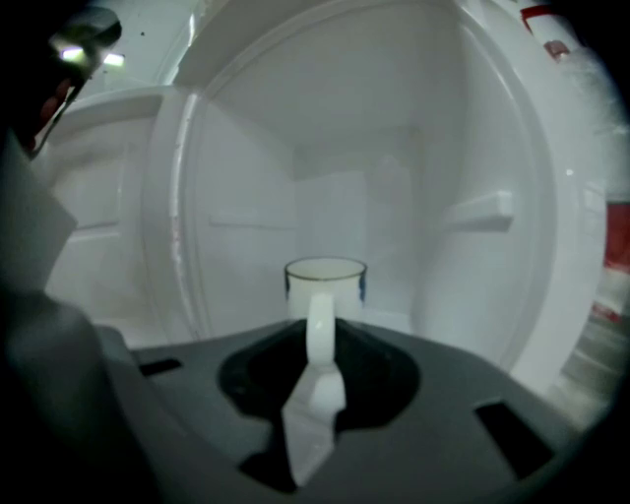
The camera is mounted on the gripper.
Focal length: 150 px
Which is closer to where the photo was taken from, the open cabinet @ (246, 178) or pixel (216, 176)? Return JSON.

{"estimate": "pixel (216, 176)"}

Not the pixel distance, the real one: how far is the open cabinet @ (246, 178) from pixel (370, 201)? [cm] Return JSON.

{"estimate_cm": 17}

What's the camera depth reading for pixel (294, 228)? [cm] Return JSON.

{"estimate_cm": 25}

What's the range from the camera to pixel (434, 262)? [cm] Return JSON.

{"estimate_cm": 15}

